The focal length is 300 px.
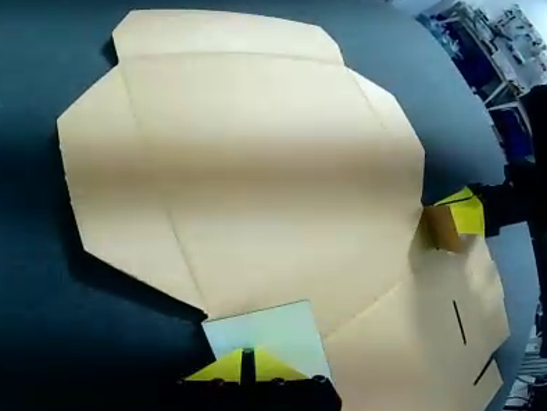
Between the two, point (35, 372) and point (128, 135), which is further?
point (128, 135)

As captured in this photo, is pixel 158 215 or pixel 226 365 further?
pixel 158 215

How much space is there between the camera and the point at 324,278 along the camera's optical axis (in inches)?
5.70

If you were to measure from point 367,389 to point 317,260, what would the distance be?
82mm

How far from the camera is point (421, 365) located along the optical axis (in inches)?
6.40

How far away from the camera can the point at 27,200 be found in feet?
0.299

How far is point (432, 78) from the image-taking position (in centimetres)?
37.2

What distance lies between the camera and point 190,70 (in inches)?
5.85

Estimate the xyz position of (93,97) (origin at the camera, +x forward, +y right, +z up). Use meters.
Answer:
(0.114, -0.083, 0.054)

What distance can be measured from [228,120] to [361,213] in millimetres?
94

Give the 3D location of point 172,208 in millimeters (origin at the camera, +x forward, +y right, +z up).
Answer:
(117, -42, -1)

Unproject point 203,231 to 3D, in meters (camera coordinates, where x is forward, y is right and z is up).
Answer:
(0.121, -0.030, -0.011)

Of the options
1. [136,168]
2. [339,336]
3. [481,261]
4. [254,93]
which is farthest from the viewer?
[481,261]

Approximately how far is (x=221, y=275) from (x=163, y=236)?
29 millimetres

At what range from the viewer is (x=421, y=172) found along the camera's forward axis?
0.749ft

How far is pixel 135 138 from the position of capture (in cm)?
11.9

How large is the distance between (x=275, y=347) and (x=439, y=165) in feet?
0.807

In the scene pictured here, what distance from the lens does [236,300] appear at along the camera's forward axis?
0.387 feet

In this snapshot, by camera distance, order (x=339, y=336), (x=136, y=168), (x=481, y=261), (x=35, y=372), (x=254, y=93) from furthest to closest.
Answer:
(x=481, y=261) → (x=254, y=93) → (x=339, y=336) → (x=136, y=168) → (x=35, y=372)

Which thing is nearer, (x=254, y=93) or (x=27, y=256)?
(x=27, y=256)

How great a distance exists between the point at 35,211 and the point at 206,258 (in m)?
0.078

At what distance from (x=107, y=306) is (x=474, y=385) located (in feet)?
0.996

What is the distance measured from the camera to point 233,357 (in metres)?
0.096
